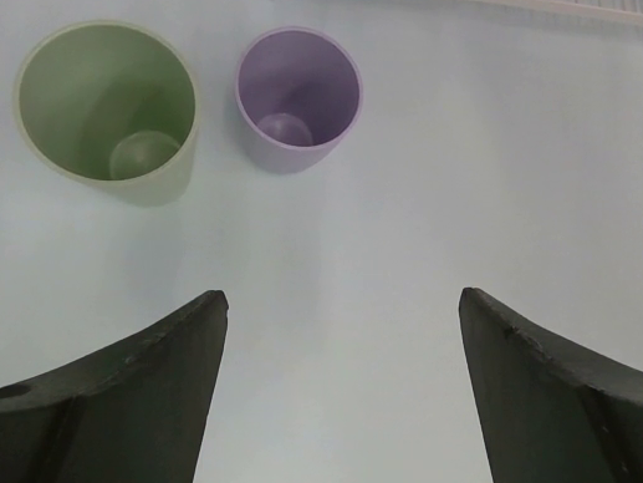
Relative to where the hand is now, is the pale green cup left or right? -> left
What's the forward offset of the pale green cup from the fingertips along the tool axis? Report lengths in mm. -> 188
